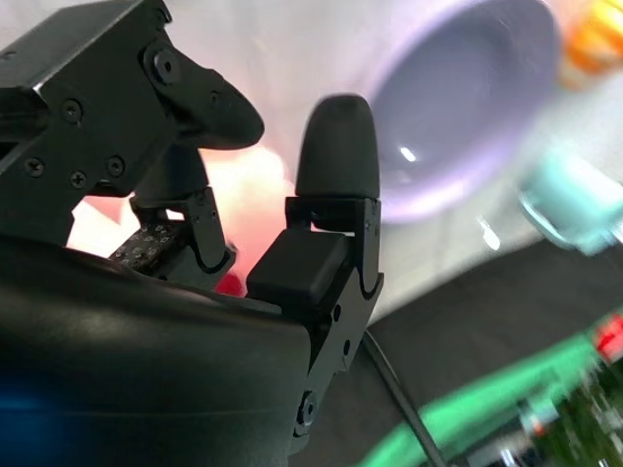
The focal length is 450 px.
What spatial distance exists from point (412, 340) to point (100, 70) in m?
0.829

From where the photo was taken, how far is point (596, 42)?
1.097 feet

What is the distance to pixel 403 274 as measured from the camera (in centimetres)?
53.9

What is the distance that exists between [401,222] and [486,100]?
14.1 centimetres

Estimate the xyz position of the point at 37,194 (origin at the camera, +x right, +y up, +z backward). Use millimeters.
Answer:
(-41, 6, -68)

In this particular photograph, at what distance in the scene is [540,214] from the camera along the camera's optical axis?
48.7 cm

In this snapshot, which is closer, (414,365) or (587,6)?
(587,6)

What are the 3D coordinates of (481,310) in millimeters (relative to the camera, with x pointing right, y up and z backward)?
(347, -156, -899)

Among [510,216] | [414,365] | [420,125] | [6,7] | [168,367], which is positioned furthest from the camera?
[414,365]

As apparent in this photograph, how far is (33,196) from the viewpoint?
0.219 ft

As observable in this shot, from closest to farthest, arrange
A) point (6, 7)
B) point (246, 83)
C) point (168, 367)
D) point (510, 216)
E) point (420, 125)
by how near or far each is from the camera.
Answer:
point (168, 367)
point (6, 7)
point (246, 83)
point (420, 125)
point (510, 216)

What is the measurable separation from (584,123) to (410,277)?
27.0cm

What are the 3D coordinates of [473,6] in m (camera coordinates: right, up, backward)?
(0.105, 0.147, -0.280)

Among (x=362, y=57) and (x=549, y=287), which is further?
(x=549, y=287)

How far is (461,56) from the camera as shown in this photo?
0.328 meters

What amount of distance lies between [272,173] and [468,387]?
67.6cm

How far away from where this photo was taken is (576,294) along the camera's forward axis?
96.0cm

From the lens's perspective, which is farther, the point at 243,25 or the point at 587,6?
the point at 587,6

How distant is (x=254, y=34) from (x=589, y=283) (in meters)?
1.014

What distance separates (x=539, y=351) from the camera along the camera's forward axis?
87.7cm

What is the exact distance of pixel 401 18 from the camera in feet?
0.927

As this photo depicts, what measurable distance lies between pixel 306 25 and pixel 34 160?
0.219 metres

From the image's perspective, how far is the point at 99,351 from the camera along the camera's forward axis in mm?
58
